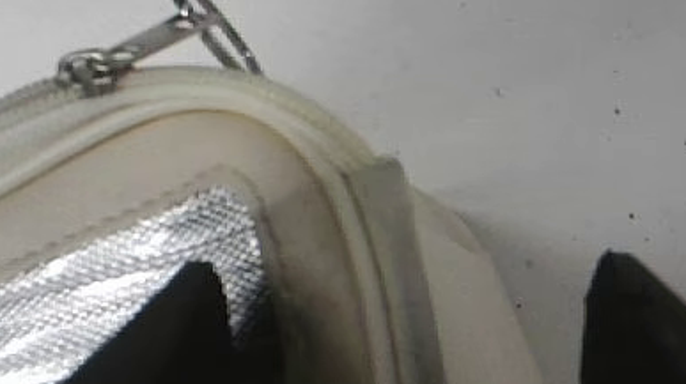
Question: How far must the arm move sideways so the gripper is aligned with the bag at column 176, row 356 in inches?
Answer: About 1.0 inches to the left.

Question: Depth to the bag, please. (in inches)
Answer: Around 3.8 inches.

